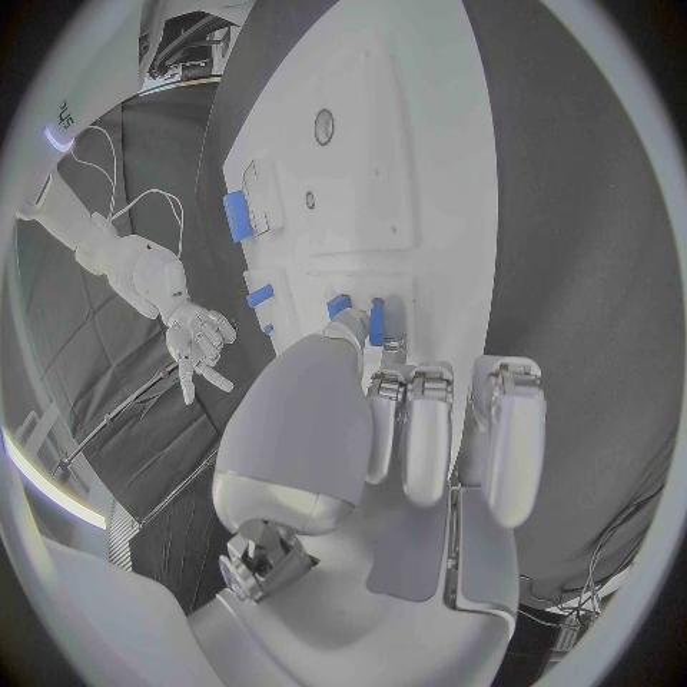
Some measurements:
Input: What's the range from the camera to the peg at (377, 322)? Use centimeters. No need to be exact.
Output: approximately 14 centimeters
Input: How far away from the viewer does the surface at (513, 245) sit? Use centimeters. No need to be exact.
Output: approximately 8 centimeters
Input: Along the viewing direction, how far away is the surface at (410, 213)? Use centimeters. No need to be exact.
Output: approximately 10 centimeters
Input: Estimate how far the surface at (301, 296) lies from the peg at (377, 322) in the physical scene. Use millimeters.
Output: approximately 127 millimeters
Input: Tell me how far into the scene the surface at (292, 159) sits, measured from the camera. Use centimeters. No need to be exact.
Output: approximately 15 centimeters
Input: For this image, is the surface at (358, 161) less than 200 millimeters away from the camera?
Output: yes
